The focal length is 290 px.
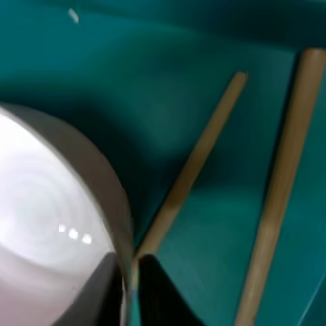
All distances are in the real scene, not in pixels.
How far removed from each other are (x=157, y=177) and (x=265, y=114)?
0.046 meters

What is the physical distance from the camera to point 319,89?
0.327 feet

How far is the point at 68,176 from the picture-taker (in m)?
0.119

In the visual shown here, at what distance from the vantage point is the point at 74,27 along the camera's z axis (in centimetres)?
10.8

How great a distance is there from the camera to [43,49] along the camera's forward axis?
4.42 inches

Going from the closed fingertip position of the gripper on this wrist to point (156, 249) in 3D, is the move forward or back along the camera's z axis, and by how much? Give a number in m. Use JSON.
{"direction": "forward", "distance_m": 0.032}

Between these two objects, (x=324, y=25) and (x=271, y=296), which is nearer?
(x=324, y=25)

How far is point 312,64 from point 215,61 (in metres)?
0.030

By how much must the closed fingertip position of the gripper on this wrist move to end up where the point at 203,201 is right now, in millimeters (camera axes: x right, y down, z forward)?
(27, -19, 24)

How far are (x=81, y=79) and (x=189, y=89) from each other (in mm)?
42

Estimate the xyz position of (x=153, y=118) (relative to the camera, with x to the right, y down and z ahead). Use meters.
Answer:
(-0.004, -0.017, 0.112)

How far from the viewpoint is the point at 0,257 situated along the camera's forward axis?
13.4cm

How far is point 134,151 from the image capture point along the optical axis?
0.384 feet

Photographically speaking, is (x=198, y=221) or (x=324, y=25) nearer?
(x=324, y=25)

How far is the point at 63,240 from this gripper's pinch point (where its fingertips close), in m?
0.048

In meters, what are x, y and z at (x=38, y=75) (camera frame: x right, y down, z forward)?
(-0.051, -0.036, 0.116)

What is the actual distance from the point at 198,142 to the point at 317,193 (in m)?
0.045

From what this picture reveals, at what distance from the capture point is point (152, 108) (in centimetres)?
11.1

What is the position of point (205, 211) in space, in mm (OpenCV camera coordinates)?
(16, 19, 119)

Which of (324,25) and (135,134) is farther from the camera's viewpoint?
(135,134)

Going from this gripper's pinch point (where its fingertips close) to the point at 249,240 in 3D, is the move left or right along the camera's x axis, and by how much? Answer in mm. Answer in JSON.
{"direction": "right", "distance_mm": 45}

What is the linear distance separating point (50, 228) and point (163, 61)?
0.087m

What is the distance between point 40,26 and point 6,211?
82mm

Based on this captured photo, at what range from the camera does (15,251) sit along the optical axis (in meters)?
0.134

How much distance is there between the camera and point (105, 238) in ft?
0.410
